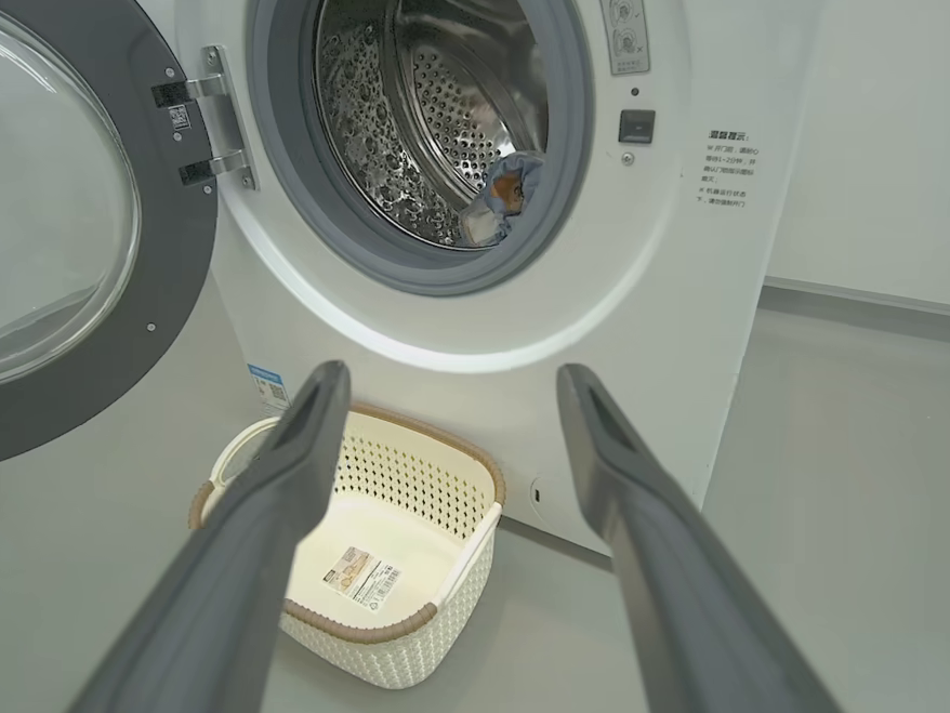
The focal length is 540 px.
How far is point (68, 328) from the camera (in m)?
0.452
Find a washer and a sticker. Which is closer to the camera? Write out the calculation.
Washer: at (36, 131), depth ≈ 39.8 cm
Sticker: at (363, 577), depth ≈ 59.6 cm
Comparison: 39.8 < 59.6
Closer: washer
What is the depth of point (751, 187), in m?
0.328
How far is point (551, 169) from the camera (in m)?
0.394
